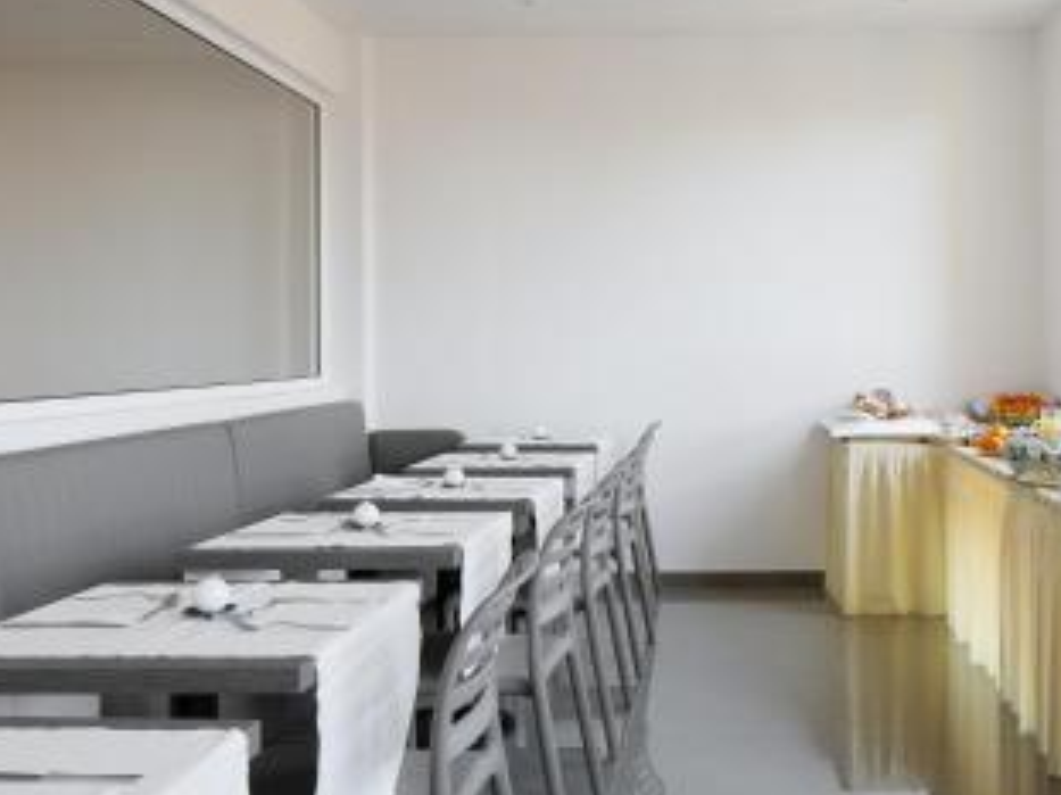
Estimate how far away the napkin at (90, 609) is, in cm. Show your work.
Endpoints: (3, 623), (176, 594)
Physical size ≈ 31.7 cm
Apparent size = √((176 − 3)² + (623 − 594)²) = 175 px
Focal length ≈ 1370 px
Depth = focal length × physical size ÷ apparent size = 1370 × 31.7 ÷ 175 = 248.2 cm
